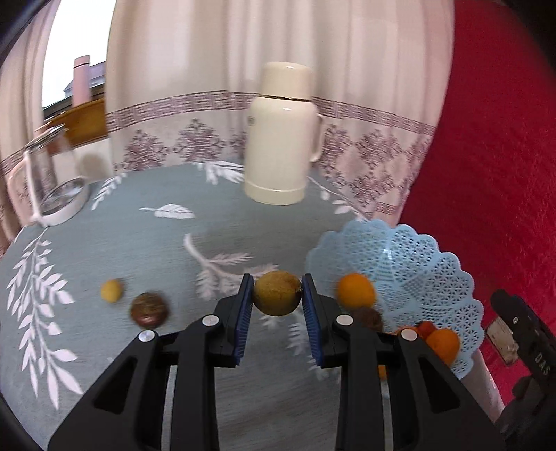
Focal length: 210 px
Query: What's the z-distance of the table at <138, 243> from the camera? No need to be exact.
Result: Around 0.26 meters.
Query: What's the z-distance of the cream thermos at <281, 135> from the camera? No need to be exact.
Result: Around 0.31 meters.
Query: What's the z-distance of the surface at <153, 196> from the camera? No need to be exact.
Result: Around 0.36 meters.
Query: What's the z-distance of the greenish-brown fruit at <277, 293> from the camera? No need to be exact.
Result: Around 0.11 meters.
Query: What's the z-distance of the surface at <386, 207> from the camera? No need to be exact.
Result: Around 0.88 meters.
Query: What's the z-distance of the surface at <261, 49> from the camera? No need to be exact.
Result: Around 0.41 meters.
